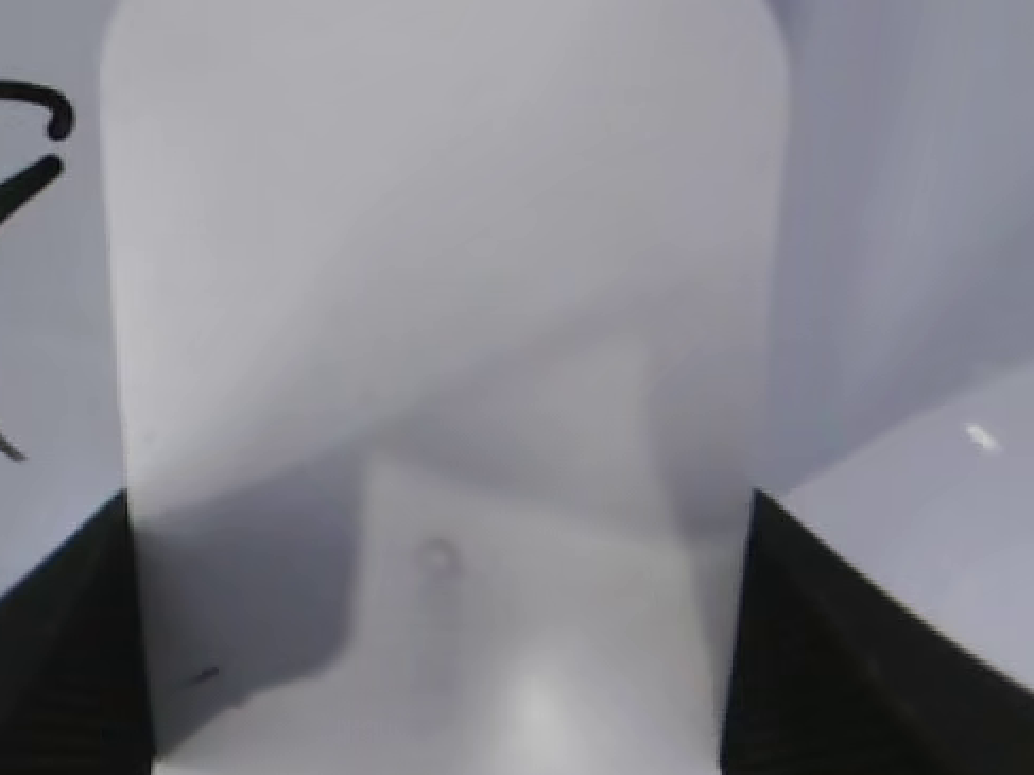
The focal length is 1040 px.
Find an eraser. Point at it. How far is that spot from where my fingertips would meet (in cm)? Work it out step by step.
Where the fingertips would meet: pixel (434, 549), depth ≈ 12.1 cm
Eraser: pixel (440, 285), depth ≈ 9.2 cm
Ahead = object depth - fingertip depth = 9.2 - 12.1 = -2.9 cm
Right of the fingertips ≈ 0.1 cm
Down from the fingertips ≈ -2.9 cm
Distance = sqrt(ahead^2 + right^2 + down^2) = sqrt((-2.9)^2 + 0.1^2 + (-2.9)^2) = 4.1 cm
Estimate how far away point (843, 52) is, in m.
0.115
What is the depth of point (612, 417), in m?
0.095
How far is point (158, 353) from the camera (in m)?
0.094
